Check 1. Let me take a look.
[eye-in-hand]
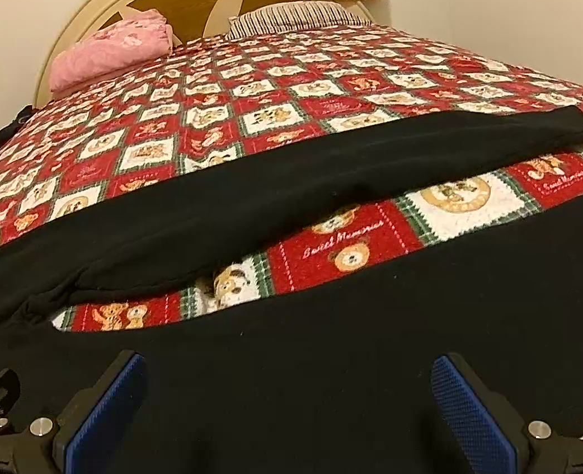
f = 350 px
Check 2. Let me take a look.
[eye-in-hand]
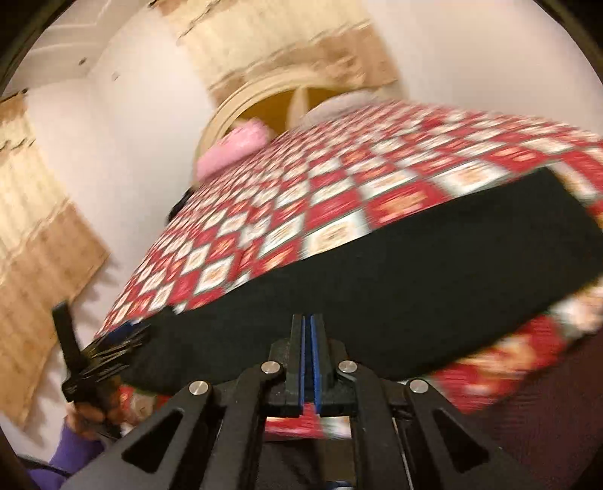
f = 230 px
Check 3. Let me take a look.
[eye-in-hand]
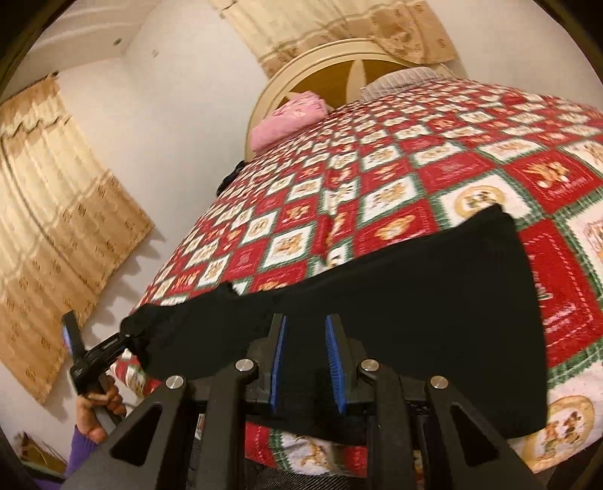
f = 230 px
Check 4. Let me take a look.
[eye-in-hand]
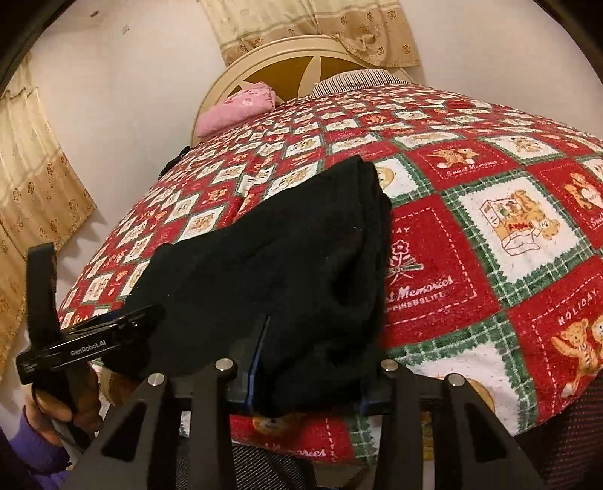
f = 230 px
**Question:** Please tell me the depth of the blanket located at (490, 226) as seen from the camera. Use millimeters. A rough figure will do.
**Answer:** About 108 mm.

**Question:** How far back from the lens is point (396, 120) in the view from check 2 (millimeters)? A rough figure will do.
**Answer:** About 736 mm.

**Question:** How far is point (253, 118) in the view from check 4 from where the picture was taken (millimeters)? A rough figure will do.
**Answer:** About 1254 mm.

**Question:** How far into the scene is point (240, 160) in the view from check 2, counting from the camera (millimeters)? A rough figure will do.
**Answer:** About 1447 mm.

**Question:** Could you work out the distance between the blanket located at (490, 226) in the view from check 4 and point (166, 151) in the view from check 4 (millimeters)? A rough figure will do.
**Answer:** About 2431 mm.

